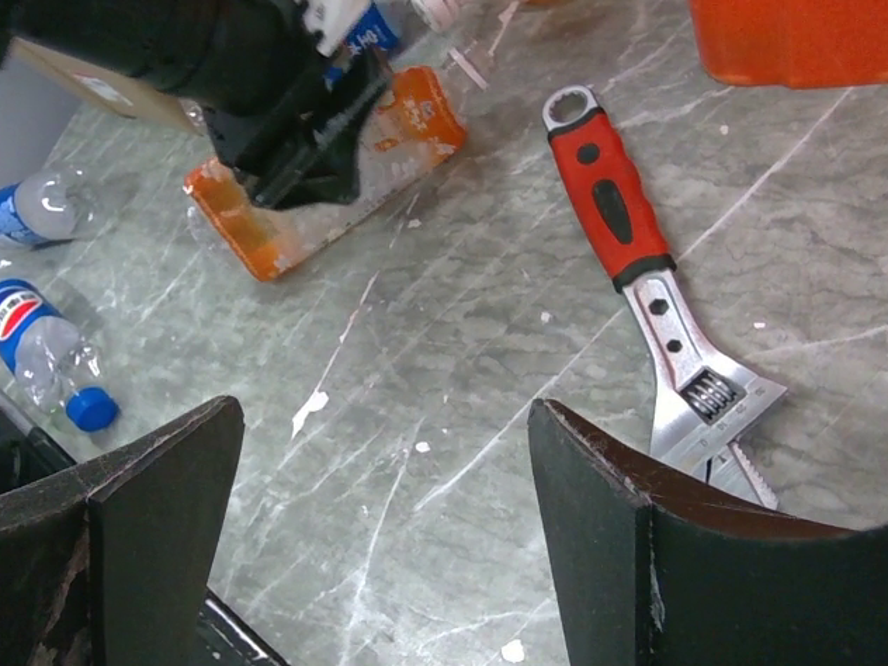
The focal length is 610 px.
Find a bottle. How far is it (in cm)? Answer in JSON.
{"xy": [48, 354], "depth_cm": 46.4}
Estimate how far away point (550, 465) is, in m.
0.128
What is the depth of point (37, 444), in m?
0.491
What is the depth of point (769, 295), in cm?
27.1
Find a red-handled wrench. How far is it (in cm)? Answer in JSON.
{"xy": [714, 396], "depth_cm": 25.6}
